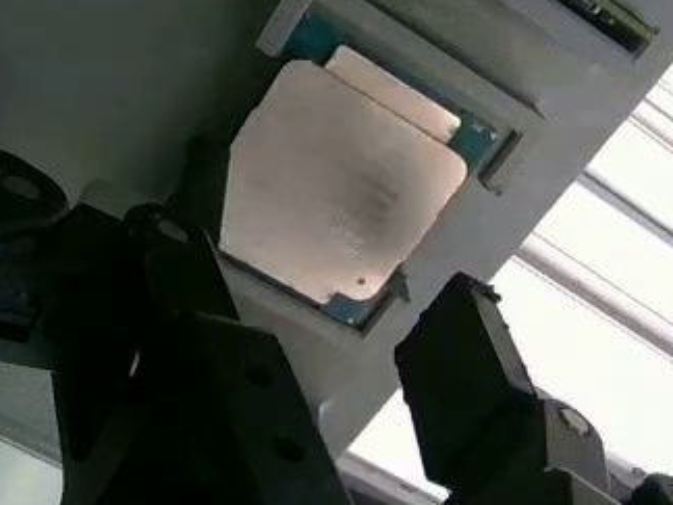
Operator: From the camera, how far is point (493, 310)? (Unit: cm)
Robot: 14.4 cm
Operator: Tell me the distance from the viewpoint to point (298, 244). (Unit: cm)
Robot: 17.1 cm
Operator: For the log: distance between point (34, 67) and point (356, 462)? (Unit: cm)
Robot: 13.2 cm
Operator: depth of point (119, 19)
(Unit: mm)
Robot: 162 mm
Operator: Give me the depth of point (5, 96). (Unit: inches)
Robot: 6.6 in
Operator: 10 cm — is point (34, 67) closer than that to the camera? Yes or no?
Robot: no
